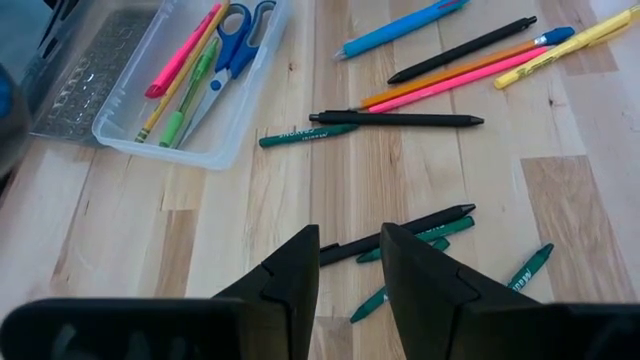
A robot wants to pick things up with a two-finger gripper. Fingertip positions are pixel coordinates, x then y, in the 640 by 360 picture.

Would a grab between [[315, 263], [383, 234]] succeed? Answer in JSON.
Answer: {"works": true}

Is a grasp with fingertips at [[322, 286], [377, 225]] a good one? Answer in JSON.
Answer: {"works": false, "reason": "slips"}

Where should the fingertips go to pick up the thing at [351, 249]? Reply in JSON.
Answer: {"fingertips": [[308, 257], [391, 244]]}

